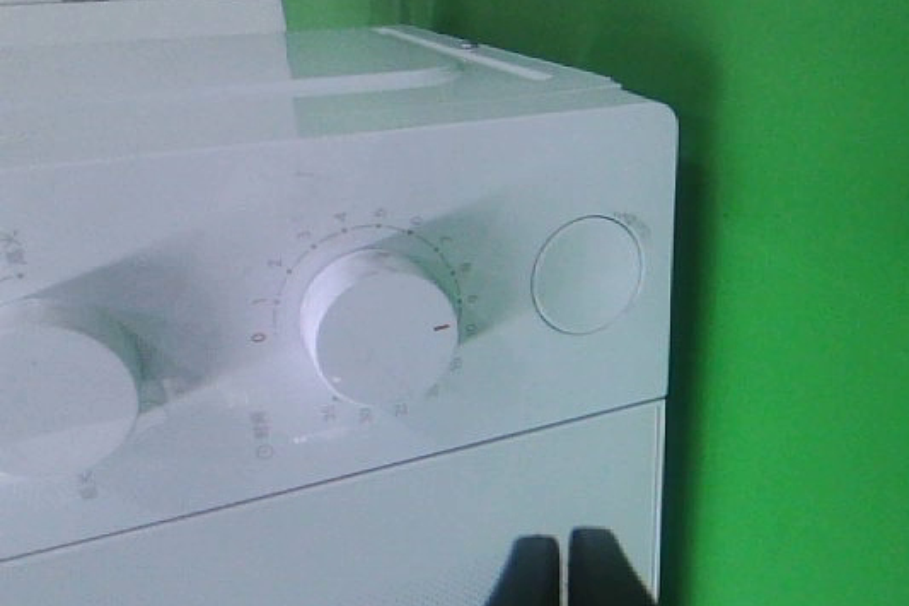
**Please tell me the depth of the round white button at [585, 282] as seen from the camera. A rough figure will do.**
Roughly 23 cm from the viewpoint.

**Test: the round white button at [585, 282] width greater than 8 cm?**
no

